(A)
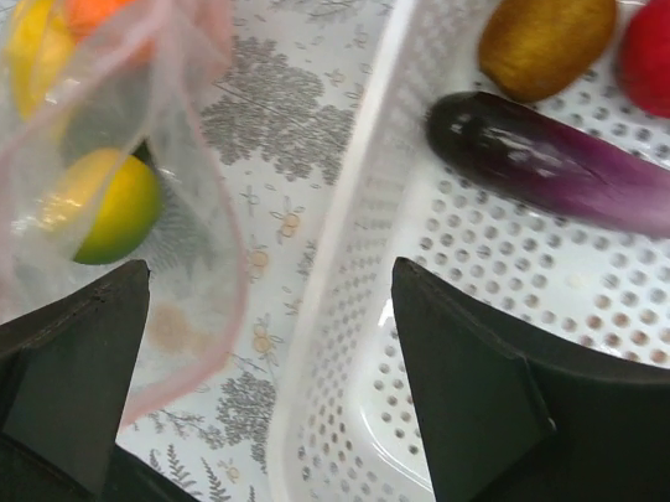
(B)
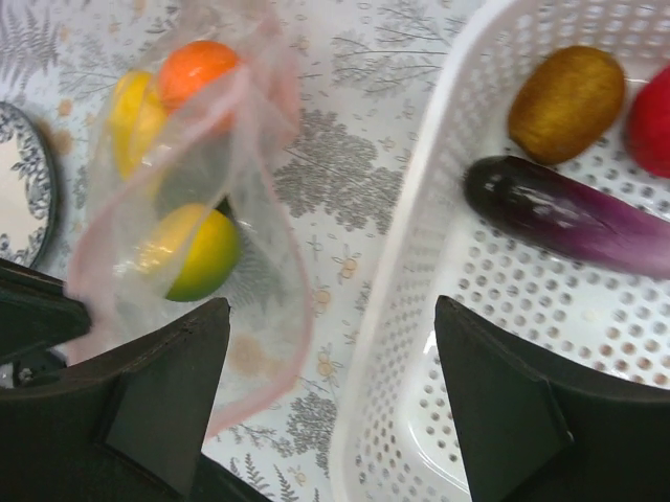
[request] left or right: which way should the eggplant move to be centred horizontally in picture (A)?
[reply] left
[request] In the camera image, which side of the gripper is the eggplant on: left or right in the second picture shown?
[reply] right
